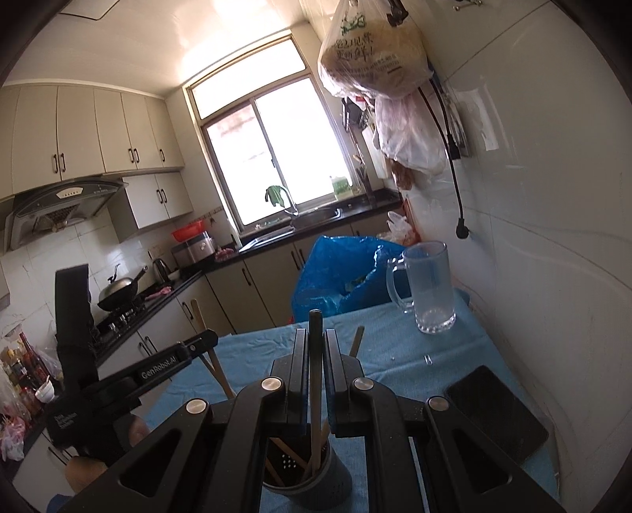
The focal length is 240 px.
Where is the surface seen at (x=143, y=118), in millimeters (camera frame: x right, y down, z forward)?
(-1443, -1335, 1390)

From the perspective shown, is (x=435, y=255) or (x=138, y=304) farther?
(x=138, y=304)

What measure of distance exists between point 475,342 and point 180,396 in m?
0.61

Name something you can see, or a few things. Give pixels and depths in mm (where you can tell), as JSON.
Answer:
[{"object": "darker chopstick", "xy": [315, 336], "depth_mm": 112}, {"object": "dark holder cup", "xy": [316, 483]}]

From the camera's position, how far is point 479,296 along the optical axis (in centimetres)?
55.7

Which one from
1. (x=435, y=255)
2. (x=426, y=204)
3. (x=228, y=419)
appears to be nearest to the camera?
(x=228, y=419)

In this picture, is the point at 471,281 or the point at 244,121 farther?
the point at 244,121

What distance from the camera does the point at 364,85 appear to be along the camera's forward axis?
1.287ft

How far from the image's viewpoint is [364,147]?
1577 millimetres

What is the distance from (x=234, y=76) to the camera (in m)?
1.65

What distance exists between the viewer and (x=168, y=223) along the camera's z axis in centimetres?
198.4

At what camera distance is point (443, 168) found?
48.1 centimetres

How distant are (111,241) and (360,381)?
6.750 ft

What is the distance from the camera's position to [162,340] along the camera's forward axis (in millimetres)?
1136

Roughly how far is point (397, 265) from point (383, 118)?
0.40 m

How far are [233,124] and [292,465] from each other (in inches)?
93.68

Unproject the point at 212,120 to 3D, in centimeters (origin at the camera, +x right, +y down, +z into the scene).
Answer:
(-93.7, -145.3, 183.3)

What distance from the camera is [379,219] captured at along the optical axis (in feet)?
4.50
